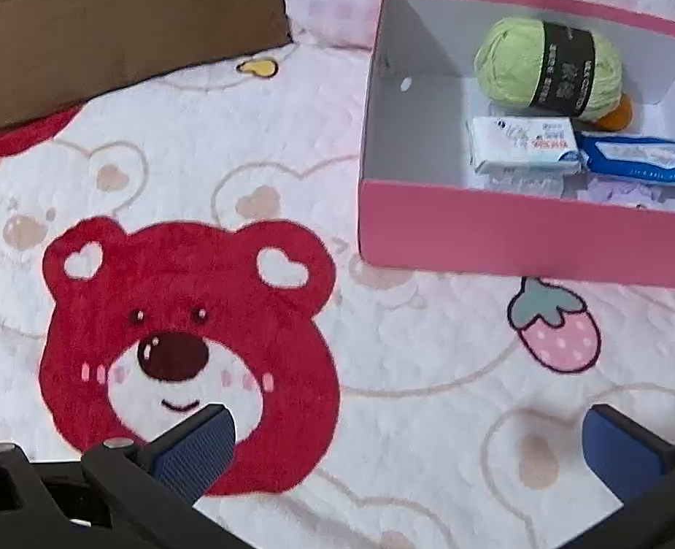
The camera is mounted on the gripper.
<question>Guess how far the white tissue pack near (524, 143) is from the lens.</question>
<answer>14.6 inches</answer>
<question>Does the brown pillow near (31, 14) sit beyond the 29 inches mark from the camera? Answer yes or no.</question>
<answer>no</answer>
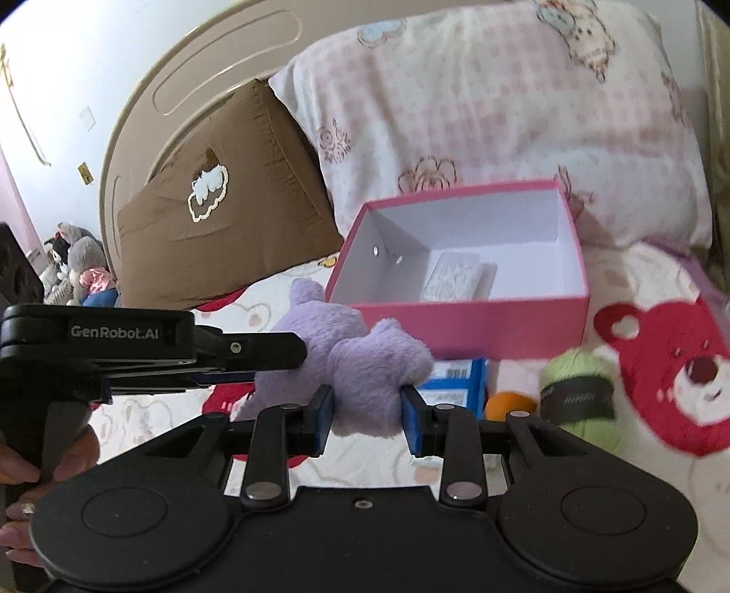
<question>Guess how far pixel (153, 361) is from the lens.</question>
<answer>4.0 inches</answer>
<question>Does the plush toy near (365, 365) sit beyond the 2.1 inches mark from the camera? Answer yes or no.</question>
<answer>yes</answer>
